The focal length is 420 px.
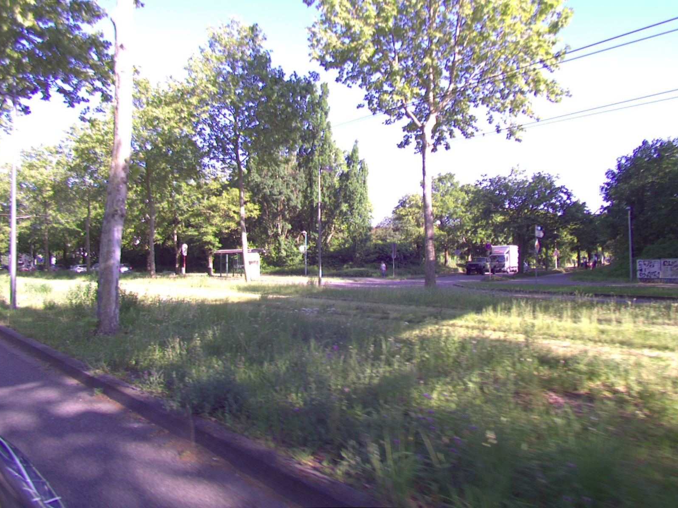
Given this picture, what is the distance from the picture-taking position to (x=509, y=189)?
125 feet

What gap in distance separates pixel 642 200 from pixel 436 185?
1028 inches

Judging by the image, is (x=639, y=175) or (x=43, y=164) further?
(x=43, y=164)

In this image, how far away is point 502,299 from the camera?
1333cm

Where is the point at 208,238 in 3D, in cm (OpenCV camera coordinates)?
(-1287, -153, 4235)

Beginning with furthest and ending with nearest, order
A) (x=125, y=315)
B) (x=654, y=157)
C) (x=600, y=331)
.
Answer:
(x=654, y=157) → (x=125, y=315) → (x=600, y=331)

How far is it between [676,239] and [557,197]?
30.3 feet

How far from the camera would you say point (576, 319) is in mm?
9267

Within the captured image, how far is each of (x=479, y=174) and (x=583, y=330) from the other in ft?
109

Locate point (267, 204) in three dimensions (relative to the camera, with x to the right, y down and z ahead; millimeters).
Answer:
(-8666, -5831, 51505)

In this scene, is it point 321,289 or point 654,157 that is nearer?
point 321,289

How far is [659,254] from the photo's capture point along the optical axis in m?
29.4

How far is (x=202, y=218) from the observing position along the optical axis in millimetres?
52147

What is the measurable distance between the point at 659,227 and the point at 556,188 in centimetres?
879

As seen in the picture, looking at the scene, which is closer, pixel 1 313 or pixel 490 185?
pixel 1 313

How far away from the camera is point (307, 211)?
2267 inches

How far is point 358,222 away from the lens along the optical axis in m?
44.6

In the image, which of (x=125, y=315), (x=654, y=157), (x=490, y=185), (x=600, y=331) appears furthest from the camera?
(x=490, y=185)

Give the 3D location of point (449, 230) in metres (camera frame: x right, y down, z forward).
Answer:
(13.90, -2.91, 52.68)

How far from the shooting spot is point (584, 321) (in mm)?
8287

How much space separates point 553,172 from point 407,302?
3328 centimetres

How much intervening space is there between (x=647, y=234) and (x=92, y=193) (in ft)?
161

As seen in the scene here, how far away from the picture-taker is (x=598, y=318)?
9.15 metres
